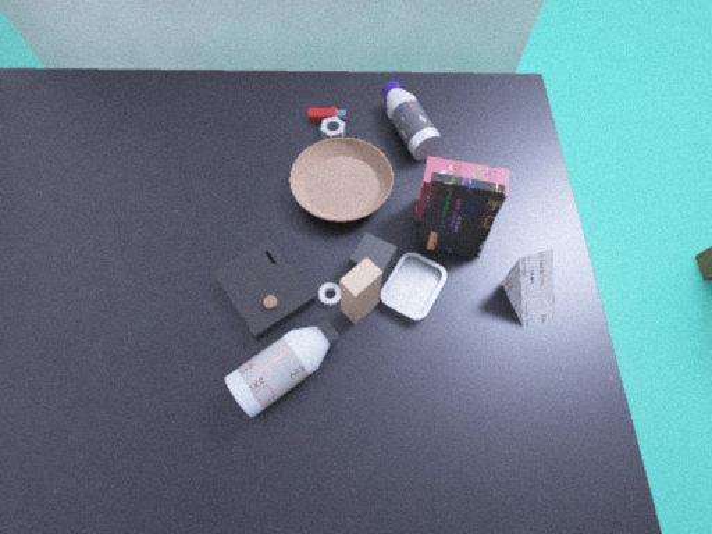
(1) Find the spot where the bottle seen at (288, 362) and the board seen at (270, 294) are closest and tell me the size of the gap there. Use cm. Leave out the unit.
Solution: 2.3
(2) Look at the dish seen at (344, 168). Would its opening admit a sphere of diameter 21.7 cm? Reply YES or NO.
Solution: NO.
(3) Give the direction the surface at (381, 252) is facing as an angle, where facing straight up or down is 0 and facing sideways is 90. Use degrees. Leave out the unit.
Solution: 1
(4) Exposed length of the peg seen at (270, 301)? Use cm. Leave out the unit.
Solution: 0.7
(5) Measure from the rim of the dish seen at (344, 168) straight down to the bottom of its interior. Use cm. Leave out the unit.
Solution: 1.9
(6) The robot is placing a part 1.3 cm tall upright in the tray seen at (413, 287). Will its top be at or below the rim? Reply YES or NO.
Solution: NO.
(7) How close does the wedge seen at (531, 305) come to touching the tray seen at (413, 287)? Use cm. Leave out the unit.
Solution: 7.0
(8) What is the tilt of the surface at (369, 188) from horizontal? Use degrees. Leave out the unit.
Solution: 0
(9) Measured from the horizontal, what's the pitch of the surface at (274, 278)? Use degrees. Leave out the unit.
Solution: 0
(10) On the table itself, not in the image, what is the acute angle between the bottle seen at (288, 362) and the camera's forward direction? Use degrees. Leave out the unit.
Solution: 52
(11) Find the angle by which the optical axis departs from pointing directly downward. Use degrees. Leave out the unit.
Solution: 26
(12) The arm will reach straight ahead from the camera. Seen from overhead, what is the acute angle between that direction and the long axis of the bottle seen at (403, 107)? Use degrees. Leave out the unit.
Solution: 23
